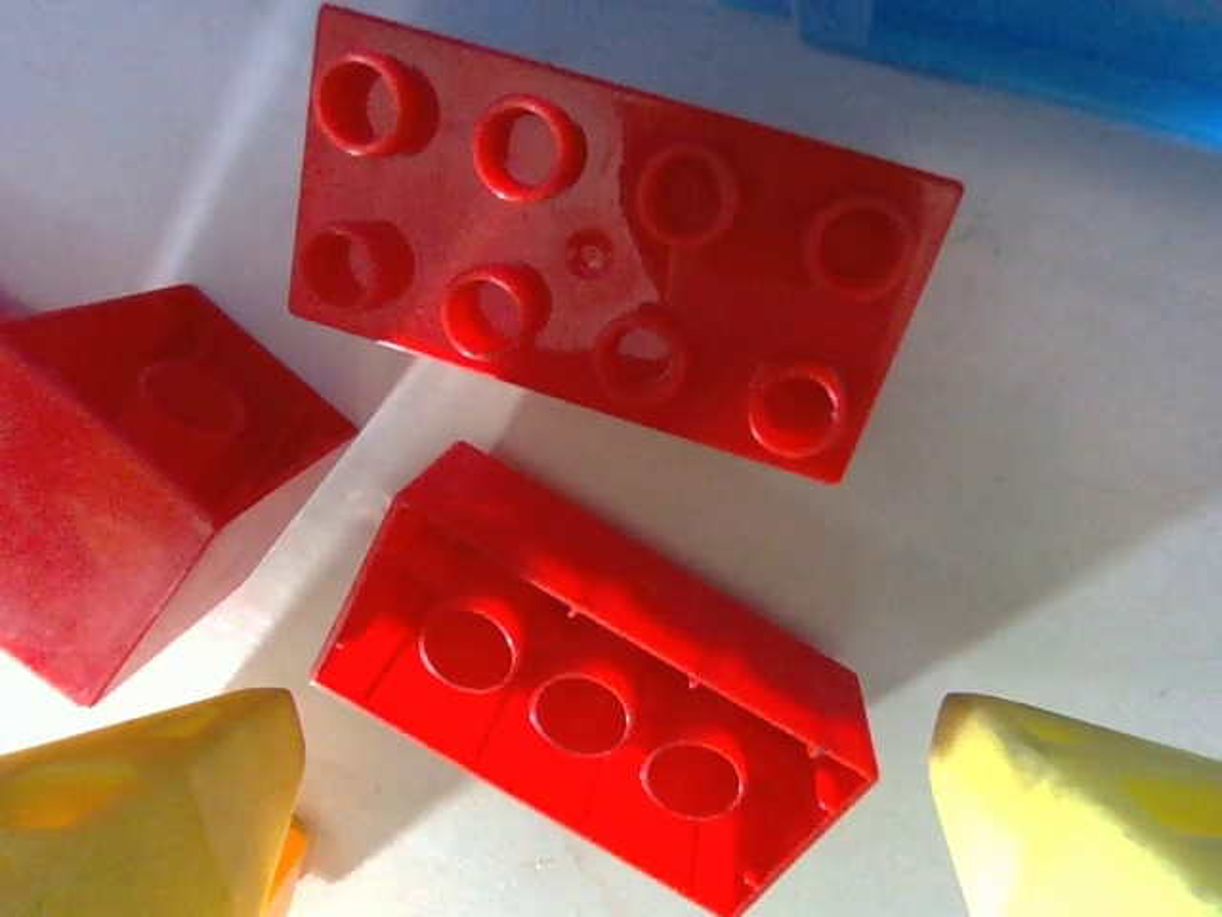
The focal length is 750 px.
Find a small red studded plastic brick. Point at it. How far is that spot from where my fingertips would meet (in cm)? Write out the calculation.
Where the fingertips would meet: pixel (618, 727), depth ≈ 9.4 cm
Small red studded plastic brick: pixel (510, 631), depth ≈ 9.0 cm
Forward = object depth - fingertip depth = 9.0 - 9.4 = -0.4 cm
Right of the fingertips ≈ -1.3 cm
Down from the fingertips ≈ -1.3 cm
Distance = sqrt(forward^2 + right^2 + down^2) = sqrt((-0.4)^2 + (-1.3)^2 + (-1.3)^2) = 1.9 cm
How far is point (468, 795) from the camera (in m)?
0.130
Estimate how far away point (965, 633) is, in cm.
10.3
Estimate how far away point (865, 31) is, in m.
0.077
